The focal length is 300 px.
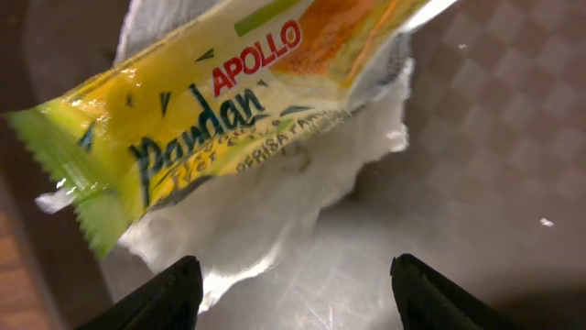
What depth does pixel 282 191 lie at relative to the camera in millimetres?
96

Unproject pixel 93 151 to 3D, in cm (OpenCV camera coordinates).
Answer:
(-5.4, -0.4, 8.0)

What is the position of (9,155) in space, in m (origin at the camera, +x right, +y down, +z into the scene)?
(-0.109, -0.004, 0.112)

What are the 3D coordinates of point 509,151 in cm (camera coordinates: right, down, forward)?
(8.7, -0.6, 12.0)

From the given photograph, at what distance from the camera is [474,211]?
0.123 m

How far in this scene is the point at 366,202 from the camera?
0.398 ft

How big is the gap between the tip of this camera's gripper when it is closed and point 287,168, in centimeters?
3.3

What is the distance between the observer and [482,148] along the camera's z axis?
0.119 meters

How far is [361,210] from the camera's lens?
122 mm

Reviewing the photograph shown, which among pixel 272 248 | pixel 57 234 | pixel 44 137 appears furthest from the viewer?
pixel 57 234

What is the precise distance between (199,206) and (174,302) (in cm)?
2.8

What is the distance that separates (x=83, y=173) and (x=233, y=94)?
0.150 ft

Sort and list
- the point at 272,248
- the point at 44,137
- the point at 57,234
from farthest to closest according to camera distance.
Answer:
the point at 57,234 → the point at 272,248 → the point at 44,137

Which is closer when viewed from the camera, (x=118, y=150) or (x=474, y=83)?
(x=118, y=150)

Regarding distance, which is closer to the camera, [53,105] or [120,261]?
[53,105]

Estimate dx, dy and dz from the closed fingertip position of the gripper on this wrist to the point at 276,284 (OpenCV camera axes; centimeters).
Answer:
(-0.7, 1.6, 2.9)

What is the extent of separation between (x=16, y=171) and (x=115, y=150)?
0.065 m

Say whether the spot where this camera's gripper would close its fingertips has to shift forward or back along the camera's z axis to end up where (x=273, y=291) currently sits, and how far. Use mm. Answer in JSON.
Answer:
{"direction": "forward", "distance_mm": 30}

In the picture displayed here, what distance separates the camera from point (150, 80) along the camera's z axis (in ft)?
0.270

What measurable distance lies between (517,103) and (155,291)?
0.142 m

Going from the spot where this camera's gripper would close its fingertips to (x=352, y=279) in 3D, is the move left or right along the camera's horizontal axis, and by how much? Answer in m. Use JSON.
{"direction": "right", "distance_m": 0.025}

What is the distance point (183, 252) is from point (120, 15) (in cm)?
9.0

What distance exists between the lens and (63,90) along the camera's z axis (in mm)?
112

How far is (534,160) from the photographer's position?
0.120 m

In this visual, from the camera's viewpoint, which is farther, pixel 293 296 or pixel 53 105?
pixel 293 296

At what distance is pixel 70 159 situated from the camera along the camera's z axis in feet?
0.254

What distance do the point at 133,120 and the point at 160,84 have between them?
13 mm
